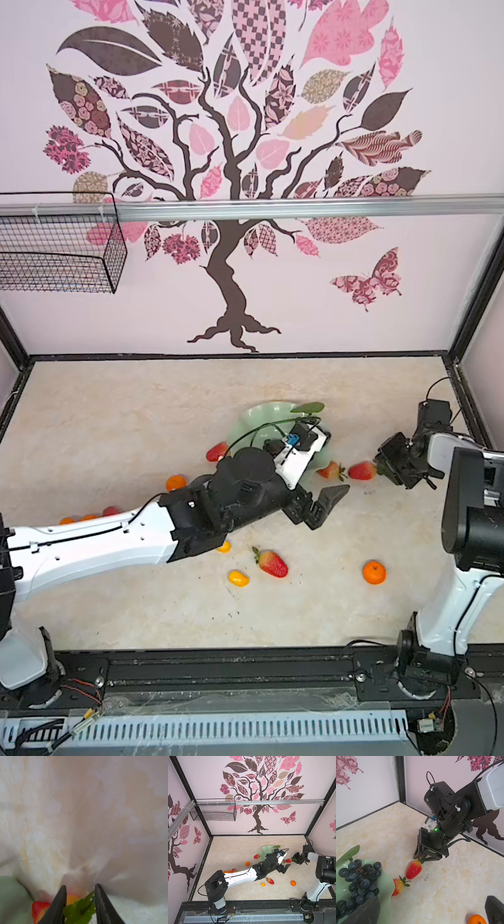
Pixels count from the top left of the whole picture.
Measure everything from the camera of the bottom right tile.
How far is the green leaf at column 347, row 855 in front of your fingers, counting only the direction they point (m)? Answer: 0.163 meters ahead.
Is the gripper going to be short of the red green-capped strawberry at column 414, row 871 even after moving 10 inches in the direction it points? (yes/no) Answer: no
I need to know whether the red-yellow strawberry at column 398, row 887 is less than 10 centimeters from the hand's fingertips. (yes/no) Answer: no
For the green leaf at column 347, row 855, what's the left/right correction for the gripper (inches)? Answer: Maybe 7.7 inches left.
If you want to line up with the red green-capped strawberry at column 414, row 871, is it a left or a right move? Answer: My answer: left.
